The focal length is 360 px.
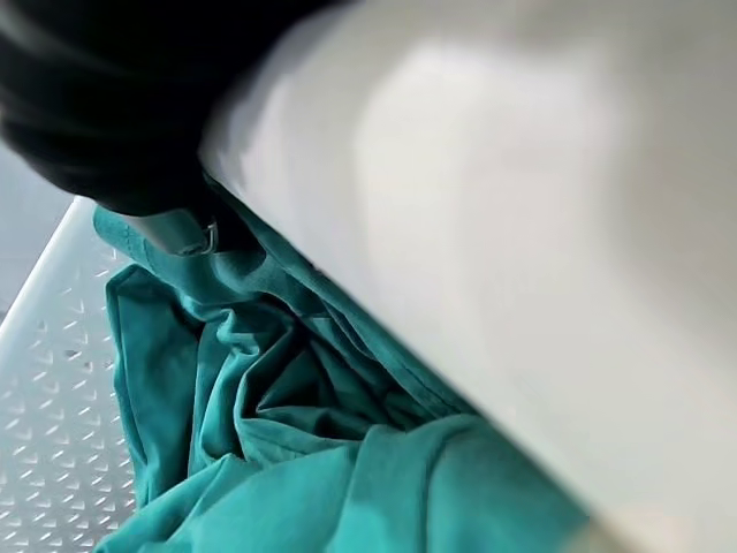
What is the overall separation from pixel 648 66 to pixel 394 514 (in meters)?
0.072

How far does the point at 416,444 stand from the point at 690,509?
3.9 centimetres

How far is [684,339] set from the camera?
1.40 inches

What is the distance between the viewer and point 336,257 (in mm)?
62

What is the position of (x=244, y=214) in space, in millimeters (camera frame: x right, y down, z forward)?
(-22, -16, 74)

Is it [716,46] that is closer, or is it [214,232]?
[716,46]

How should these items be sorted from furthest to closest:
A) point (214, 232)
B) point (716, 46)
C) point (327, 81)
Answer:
point (214, 232)
point (327, 81)
point (716, 46)

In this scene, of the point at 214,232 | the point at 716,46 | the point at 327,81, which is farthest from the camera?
the point at 214,232

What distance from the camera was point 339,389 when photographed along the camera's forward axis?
0.117m

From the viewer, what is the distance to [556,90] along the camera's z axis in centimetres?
3.8

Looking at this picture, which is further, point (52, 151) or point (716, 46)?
point (52, 151)

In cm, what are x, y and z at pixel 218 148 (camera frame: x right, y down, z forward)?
(-2.3, -2.6, 6.4)

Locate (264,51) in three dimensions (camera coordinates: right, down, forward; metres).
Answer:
(-0.012, -0.035, 0.052)

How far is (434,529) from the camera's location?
6.2cm

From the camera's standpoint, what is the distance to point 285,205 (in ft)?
0.206

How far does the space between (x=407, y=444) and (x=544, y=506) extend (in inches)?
0.94

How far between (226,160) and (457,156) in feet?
0.136

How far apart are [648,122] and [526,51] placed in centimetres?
1.5

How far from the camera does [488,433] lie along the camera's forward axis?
6.1 centimetres

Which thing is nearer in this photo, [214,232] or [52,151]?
[52,151]

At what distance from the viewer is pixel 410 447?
0.226 ft

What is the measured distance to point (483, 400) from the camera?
5.6 centimetres
